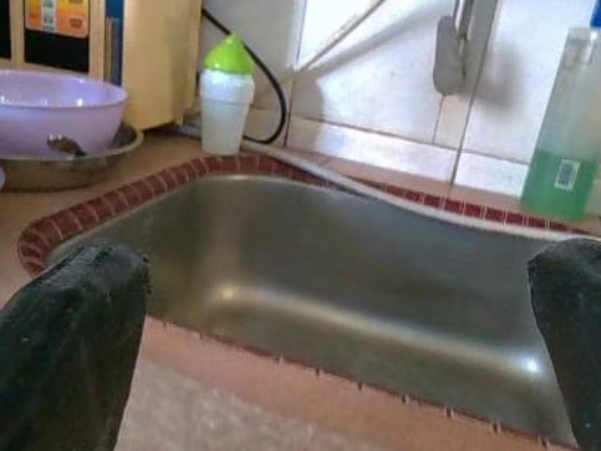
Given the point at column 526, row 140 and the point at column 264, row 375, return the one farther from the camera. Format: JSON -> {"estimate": "point at column 526, row 140"}
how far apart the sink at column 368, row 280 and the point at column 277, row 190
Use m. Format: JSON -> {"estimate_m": 0.128}
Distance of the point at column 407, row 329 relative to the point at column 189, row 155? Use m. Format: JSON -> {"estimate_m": 0.278}
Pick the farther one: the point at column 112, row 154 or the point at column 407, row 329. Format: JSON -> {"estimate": "point at column 407, row 329"}
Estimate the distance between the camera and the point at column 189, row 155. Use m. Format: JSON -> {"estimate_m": 0.585}
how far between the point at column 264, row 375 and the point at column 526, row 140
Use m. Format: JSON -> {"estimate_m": 0.454}
